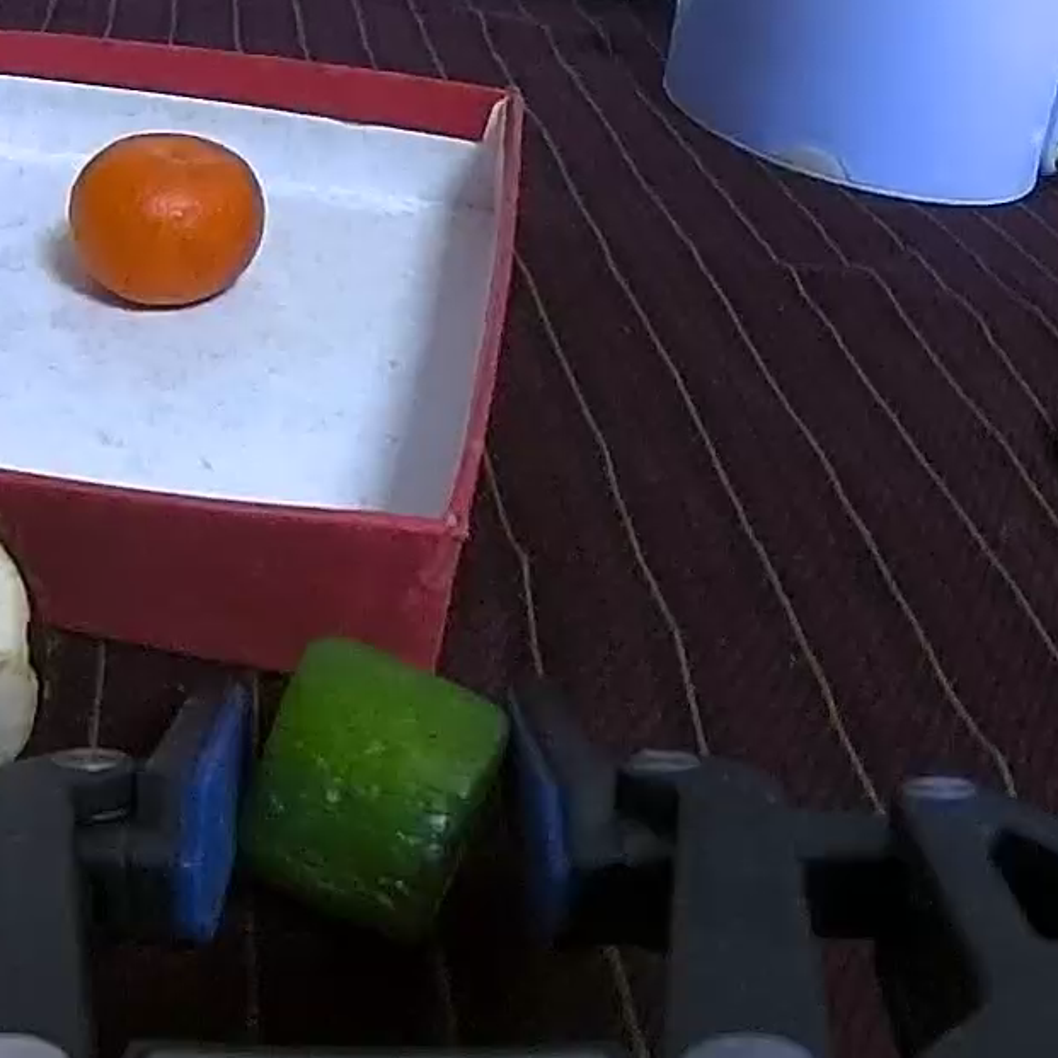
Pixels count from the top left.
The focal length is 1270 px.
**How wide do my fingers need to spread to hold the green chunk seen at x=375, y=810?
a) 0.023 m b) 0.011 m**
a)

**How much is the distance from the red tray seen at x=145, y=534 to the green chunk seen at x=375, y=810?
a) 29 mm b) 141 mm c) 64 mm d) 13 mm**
c)

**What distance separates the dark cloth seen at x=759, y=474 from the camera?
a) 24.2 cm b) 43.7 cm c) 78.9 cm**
a)

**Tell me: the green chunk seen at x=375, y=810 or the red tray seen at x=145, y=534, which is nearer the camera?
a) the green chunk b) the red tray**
a)

